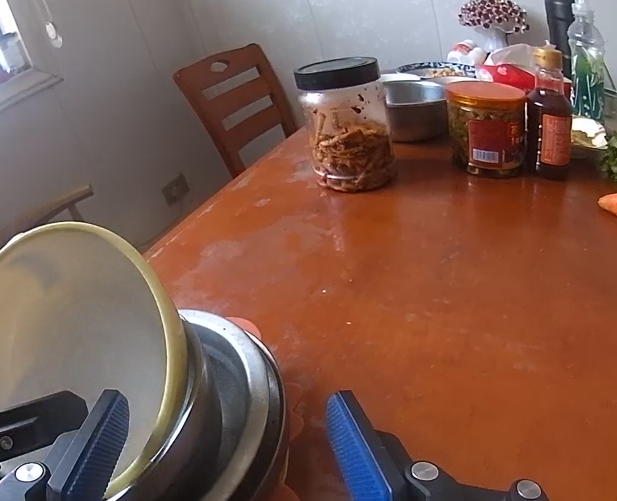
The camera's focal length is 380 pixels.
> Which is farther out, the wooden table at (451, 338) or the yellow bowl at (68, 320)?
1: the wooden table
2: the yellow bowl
1: the wooden table
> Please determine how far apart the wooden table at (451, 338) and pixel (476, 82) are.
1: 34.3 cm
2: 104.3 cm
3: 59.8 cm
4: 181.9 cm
1: 34.3 cm
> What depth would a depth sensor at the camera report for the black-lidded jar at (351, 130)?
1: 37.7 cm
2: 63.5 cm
1: 37.7 cm
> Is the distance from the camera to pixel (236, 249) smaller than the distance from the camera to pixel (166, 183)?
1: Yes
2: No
1: Yes
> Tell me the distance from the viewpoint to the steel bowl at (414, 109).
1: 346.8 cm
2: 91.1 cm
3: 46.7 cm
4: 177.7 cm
3: 46.7 cm
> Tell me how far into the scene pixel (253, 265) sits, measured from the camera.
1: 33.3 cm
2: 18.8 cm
1: 33.3 cm
